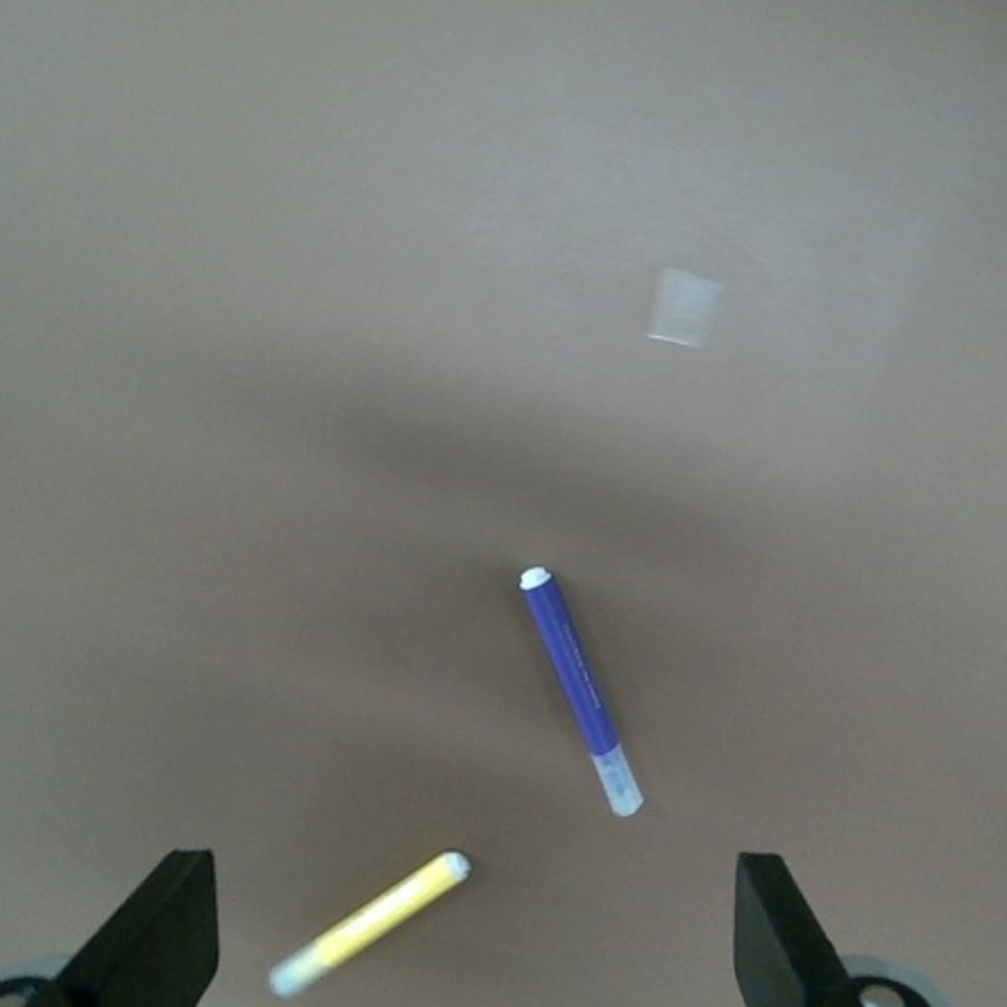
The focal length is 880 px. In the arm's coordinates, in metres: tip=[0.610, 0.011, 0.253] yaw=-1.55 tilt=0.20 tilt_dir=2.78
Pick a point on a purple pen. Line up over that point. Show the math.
Purple pen: pixel (538, 586)
Going straight down, the gripper lands at: (550, 524)
Offset right in the picture ~ -0.006 m
Offset up in the picture ~ -0.027 m
Picture right, in the arm's axes = (cos(yaw), sin(yaw)) = (cos(-1.55), sin(-1.55)) = (0.021, -1.000)
Picture up, in the arm's axes = (-sin(yaw), cos(yaw)) = (1.000, 0.021)
Move = offset right * picture right + offset up * picture up = -0.006 * (0.021, -1.000) + (-0.027) * (1.000, 0.021) = (-0.027, 0.005) m
Goal = tip + move = (0.610, 0.011) + (-0.027, 0.005) = (0.583, 0.016) m
Length of the move = sqrt((-0.027)**2 + 0.005**2) = 0.027 m
Lined up before moving (within 0.02 m)? 0.027 >= 0.02, so no
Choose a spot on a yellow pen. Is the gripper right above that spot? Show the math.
Yellow pen: pixel (447, 869)
Going straight down, the gripper lands at: (550, 524)
Offset right in the picture ~ -0.056 m
Offset up in the picture ~ -0.182 m
Picture right, in the arm's axes = (cos(yaw), sin(yaw)) = (cos(-1.55), sin(-1.55)) = (0.021, -1.000)
Picture up, in the arm's axes = (-sin(yaw), cos(yaw)) = (1.000, 0.021)
Move = offset right * picture right + offset up * picture up = -0.056 * (0.021, -1.000) + (-0.182) * (1.000, 0.021) = (-0.183, 0.052) m
Goal = tip + move = (0.610, 0.011) + (-0.183, 0.052) = (0.427, 0.063) m
Length of the move = sqrt((-0.183)**2 + 0.052**2) = 0.190 m
Lined up (within 0.02 m)? 0.190 >= 0.02, so no
